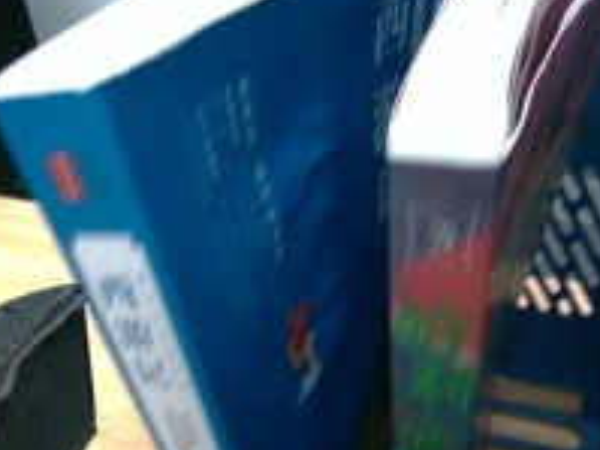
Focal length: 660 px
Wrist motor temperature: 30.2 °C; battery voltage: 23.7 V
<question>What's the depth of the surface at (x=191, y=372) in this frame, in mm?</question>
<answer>165</answer>
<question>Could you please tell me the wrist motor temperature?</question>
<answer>The wrist motor temperature is 30.2 °C.</answer>
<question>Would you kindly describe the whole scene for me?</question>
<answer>Two books stand upright close to the camera, the left one blue with a white label on its spine and the right one with a grey, red and green spine. A dark object sits at the lower left over a light wood-coloured surface, and a dark blue slotted surface is visible on the right. The image is rather blurry.</answer>
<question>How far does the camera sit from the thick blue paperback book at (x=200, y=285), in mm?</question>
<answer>160</answer>
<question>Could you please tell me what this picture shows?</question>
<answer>It shows a blurry close-up of a thick blue book with Chinese characters on it, next to another book with a grey, red and green spine.</answer>
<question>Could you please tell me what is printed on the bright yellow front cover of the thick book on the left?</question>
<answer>The front cover of that book is actually blue, with pale Chinese characters and a small reddish figure on it.</answer>
